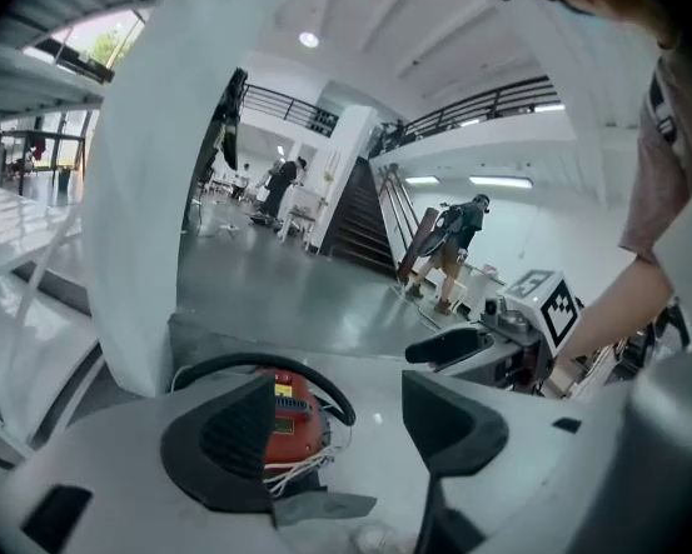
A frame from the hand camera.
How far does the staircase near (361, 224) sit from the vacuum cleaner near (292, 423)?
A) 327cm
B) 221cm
A
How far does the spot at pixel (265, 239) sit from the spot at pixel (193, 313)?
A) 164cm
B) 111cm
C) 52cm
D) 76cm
A
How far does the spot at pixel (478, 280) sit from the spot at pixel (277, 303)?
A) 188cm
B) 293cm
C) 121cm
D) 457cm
B
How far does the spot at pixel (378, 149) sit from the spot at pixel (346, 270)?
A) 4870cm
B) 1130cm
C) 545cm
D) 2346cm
C
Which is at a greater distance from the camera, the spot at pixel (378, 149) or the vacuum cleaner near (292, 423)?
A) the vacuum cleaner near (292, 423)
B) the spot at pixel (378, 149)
B
